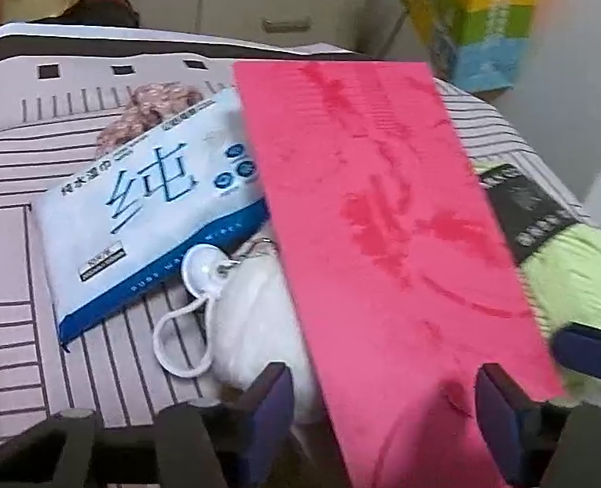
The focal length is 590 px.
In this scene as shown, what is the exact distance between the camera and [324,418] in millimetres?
187

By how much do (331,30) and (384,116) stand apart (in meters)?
1.007

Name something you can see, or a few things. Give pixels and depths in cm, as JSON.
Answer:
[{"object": "tissue pack", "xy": [153, 203], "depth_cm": 23.5}, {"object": "flat pink lid", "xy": [397, 242], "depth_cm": 19.9}, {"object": "green yarn ball", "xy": [589, 281], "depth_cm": 20.7}]

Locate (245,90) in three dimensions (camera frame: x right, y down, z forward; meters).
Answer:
(-0.021, -0.056, 0.211)

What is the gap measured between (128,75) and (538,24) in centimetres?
57.7

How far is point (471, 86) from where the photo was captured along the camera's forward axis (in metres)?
0.784

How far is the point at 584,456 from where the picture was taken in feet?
0.259

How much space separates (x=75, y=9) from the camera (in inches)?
28.68

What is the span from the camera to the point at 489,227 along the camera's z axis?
21.3cm

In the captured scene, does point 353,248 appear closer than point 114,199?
Yes

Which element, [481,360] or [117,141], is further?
[117,141]

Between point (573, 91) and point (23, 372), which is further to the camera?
point (573, 91)

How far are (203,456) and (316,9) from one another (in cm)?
113.1

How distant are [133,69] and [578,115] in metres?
0.552

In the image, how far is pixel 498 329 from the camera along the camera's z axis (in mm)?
193

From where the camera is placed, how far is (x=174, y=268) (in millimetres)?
228

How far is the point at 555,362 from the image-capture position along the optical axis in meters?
0.194

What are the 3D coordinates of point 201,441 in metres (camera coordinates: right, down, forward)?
(-0.017, 0.032, 0.093)
